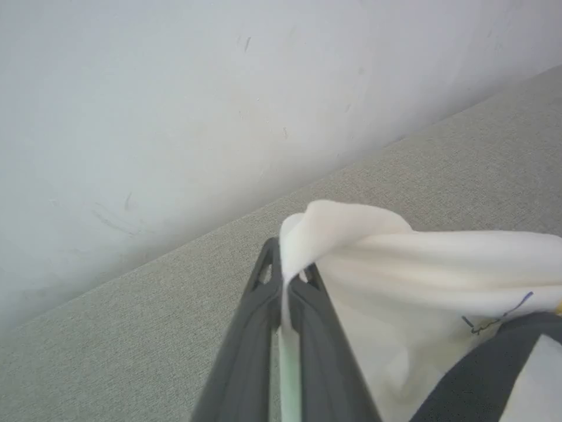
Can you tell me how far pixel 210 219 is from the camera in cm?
46.4

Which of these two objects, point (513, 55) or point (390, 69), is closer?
point (390, 69)

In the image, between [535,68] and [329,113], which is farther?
[535,68]

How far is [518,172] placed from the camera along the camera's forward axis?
12.51 inches

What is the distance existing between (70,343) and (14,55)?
250 millimetres

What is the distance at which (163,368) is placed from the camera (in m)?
0.237

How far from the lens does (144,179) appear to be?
362 millimetres

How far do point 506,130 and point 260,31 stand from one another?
34.8 centimetres

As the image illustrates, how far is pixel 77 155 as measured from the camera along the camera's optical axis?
0.308m

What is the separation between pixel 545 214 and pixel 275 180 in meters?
0.336

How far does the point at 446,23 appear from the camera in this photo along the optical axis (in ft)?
1.175

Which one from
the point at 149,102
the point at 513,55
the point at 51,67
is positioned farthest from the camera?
the point at 513,55

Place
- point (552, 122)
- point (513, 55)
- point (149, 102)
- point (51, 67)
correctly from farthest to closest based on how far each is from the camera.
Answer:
point (513, 55)
point (552, 122)
point (149, 102)
point (51, 67)

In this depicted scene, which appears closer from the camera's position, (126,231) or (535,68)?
(126,231)

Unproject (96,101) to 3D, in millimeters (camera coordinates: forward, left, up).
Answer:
(276, 176, 105)

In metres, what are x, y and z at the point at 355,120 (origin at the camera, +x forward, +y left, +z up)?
(0.427, -0.111, 0.136)

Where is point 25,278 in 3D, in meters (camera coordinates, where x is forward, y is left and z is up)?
(0.404, 0.353, -0.093)

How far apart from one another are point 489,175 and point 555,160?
92mm

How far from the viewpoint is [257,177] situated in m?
0.434

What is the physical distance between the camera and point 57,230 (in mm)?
367

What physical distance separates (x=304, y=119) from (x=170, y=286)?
0.262 meters

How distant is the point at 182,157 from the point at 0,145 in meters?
0.169

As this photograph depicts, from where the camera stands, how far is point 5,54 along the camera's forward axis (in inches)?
8.79
